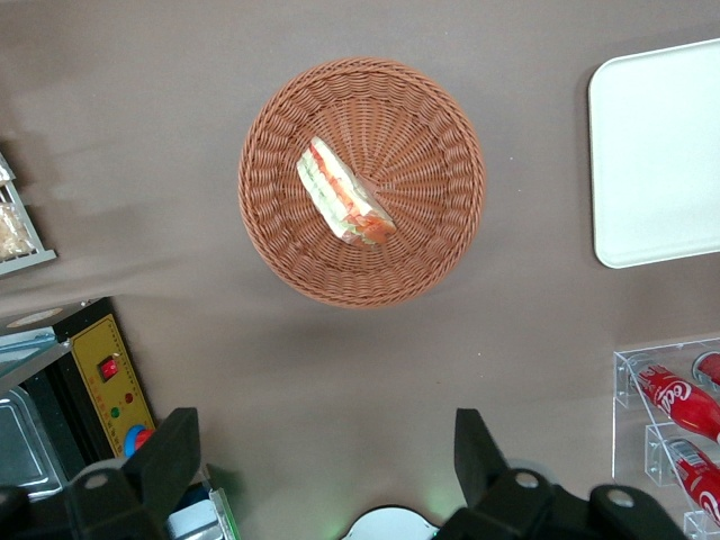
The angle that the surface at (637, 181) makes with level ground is 0 deg.
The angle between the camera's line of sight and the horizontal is 76 deg.
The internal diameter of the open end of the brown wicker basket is 0.28 metres.
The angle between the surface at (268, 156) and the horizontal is 53 deg.
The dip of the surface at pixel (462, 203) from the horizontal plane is 59 deg.
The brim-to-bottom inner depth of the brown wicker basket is 0.05 metres.
